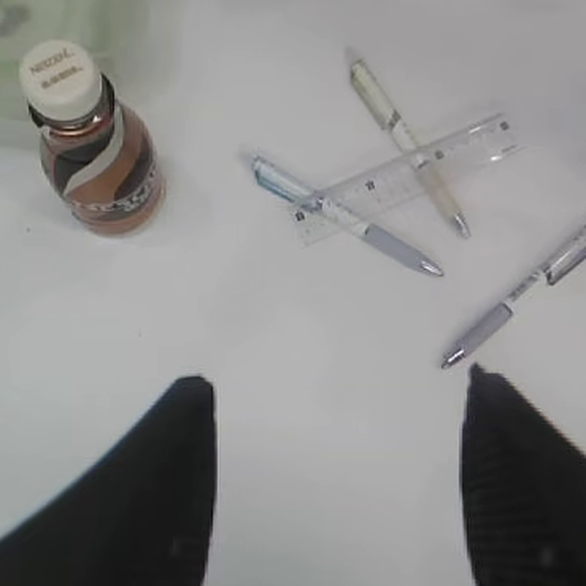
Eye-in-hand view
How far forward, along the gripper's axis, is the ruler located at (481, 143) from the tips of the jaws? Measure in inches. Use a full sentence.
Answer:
The axial distance from the jaws to the ruler is 15.9 in.
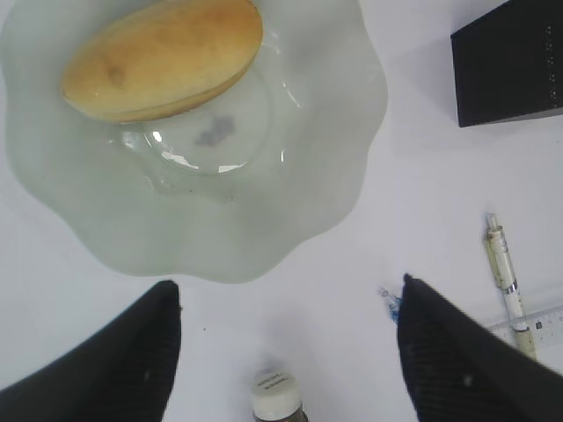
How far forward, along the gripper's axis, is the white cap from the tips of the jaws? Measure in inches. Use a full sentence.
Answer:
The axial distance from the jaws to the white cap is 4.4 in.
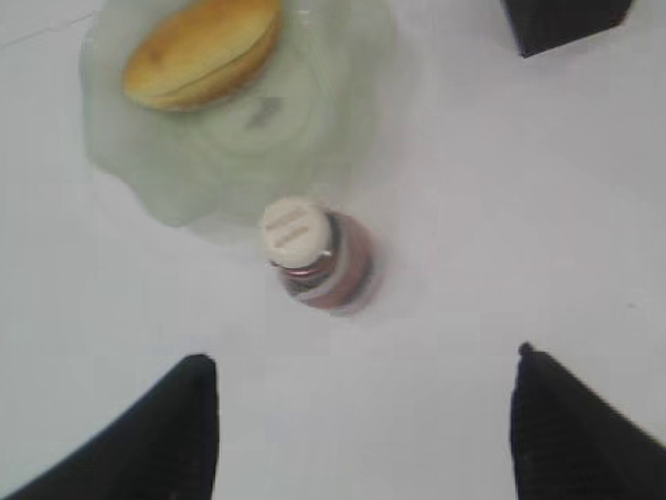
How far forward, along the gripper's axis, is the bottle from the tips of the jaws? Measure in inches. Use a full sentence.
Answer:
The axial distance from the jaws to the bottle is 6.9 in.
